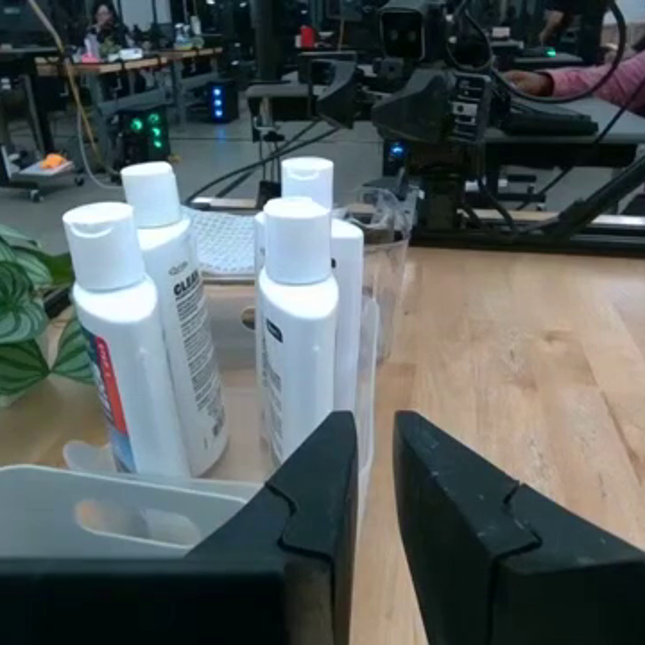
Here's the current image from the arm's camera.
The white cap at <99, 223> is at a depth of 22 cm.
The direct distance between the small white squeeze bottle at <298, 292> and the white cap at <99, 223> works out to 8 cm.
